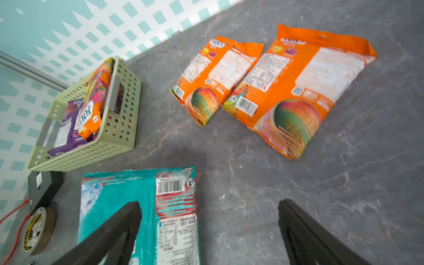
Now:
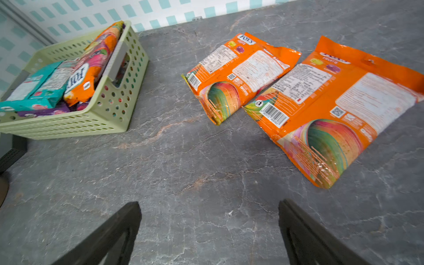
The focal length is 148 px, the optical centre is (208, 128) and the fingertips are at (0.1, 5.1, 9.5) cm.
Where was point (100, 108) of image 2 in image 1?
[108, 135]
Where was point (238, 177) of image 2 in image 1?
[226, 166]
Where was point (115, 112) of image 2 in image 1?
[121, 135]
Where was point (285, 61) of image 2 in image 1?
[252, 55]
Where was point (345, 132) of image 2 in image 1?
[304, 107]
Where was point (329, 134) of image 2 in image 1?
[291, 112]
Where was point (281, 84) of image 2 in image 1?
[249, 77]
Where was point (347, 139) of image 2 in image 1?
[306, 113]
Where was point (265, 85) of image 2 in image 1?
[238, 81]
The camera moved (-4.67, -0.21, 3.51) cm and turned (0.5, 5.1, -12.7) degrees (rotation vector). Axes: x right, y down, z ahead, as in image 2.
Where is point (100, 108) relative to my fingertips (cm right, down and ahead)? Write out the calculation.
In image 1: (108, 135)
Lens distortion: small
Without the rotation = (108, 135) rotated by (-0.5, -5.1, 12.7) degrees = (88, 112)
Disparity in x = 88 - 100 = -12 px
Pixels from centre = 88 - 208 = -120 px
Depth = (focal length * move right - pixels from centre * move ahead) / disparity = (148 * (-4.67) - (-120) * 3.51) / (-12) = (-691.16 - (-421.2)) / (-12) = -269.96 / (-12) = 22.5 cm
Right of the camera ~ -16.5 cm
Down from the camera ~ -2.7 cm
Offset = (right, down, depth) - fingertips = (-16.5, -2.7, 22.5) - (0.1, 5.1, 9.5) = (-16.6, -7.8, 13.0) cm
Between the fingers? no
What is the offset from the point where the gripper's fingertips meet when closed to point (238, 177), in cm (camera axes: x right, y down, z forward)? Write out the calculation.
In image 1: (226, 166)
Lens distortion: small
Without the rotation = (226, 166) rotated by (-0.5, -5.1, 12.7) degrees = (204, 169)
Disparity in x = 204 - 238 = -34 px
Pixels from centre = 204 - 208 = -4 px
Depth = (focal length * move right - pixels from centre * move ahead) / disparity = (148 * (-4.67) - (-4) * 3.51) / (-34) = (-691.16 - (-14.04)) / (-34) = -677.12 / (-34) = 19.9 cm
Right of the camera ~ 4.0 cm
Down from the camera ~ 6.2 cm
Offset = (right, down, depth) - fingertips = (4.0, 6.2, 19.9) - (0.1, 5.1, 9.5) = (3.9, 1.1, 10.4) cm
Between the fingers? no
